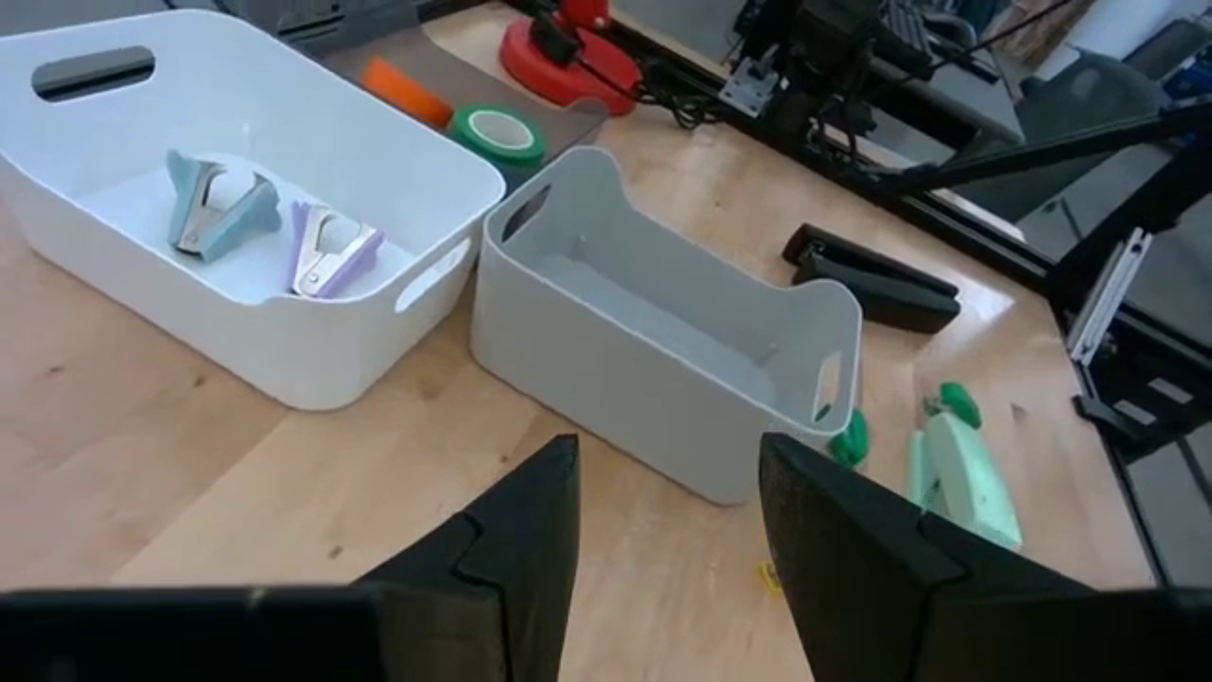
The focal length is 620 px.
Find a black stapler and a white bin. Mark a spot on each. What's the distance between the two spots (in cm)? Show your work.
Black stapler: pixel (906, 300), depth ≈ 50.2 cm
White bin: pixel (237, 101), depth ≈ 34.8 cm
Difference across the image ≈ 46.8 cm
Depth difference = 50.2 - 34.8 = 15.4 cm
Distance = √(difference across the image² + depth difference²) = √(46.8² + 15.4²) = 49.3 cm
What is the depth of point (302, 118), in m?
0.34
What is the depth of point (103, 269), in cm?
26.4
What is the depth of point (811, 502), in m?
0.08
